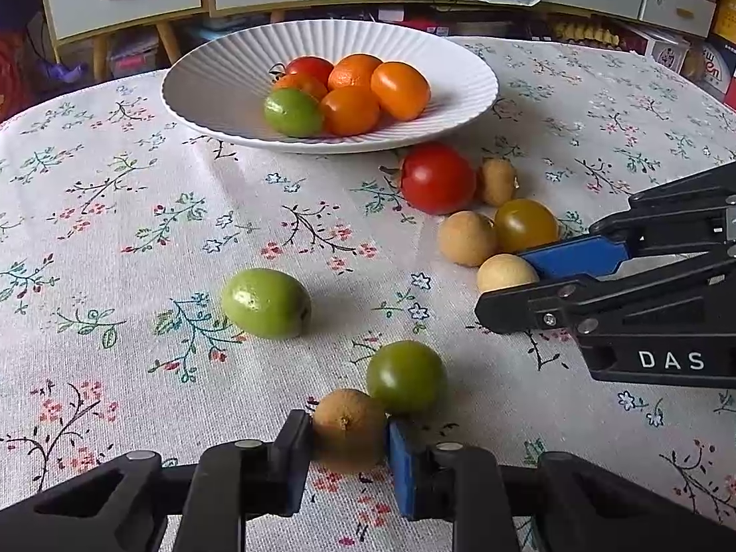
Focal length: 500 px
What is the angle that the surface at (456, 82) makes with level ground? 29 deg
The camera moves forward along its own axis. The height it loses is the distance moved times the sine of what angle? 45 deg
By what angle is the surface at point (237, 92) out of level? 25 deg
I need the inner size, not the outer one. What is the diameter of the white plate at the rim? 20 cm
